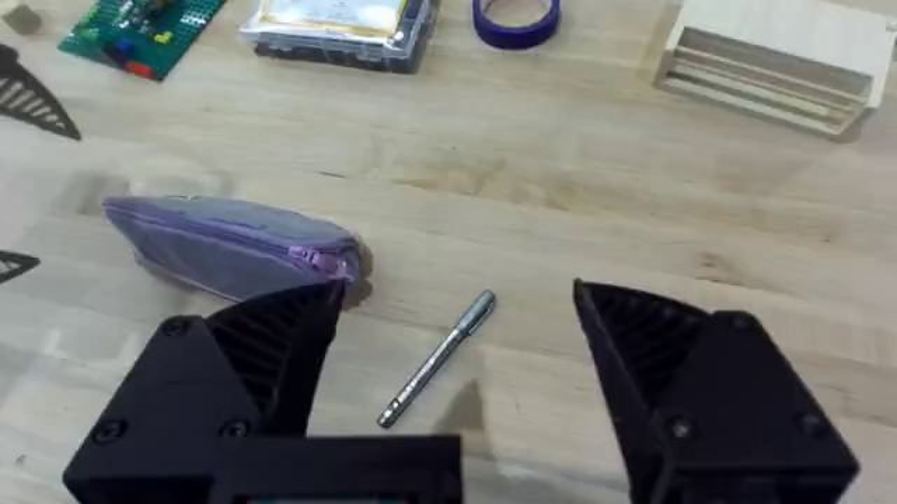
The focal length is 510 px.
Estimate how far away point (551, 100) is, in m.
0.530
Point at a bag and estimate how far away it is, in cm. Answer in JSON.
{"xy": [244, 249], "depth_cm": 38.9}
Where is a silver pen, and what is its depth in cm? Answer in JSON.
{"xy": [481, 308], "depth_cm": 43.5}
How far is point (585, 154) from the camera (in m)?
0.500
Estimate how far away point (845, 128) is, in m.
0.467
